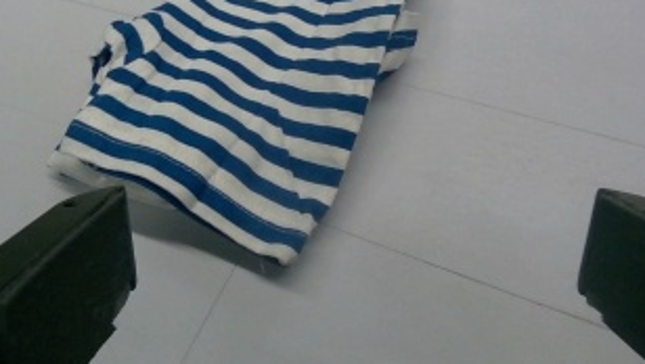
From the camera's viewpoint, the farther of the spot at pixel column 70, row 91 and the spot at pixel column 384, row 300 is the spot at pixel column 70, row 91.
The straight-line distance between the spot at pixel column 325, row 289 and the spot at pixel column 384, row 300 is 25 mm.
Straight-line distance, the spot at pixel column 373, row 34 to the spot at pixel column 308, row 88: 42 mm.
